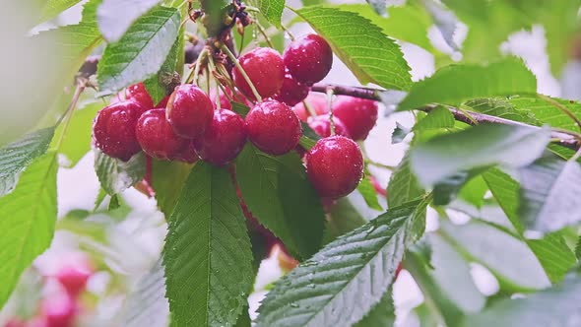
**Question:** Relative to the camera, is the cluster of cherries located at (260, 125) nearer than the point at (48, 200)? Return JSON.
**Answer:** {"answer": true}

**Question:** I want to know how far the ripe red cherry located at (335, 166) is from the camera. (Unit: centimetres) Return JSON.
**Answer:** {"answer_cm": 38.6}

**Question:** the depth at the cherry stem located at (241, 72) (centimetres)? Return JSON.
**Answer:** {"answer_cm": 40.4}

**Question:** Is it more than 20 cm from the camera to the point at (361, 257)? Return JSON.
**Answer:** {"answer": true}

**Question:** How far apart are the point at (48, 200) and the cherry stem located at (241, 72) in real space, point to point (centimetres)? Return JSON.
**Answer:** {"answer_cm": 10.4}

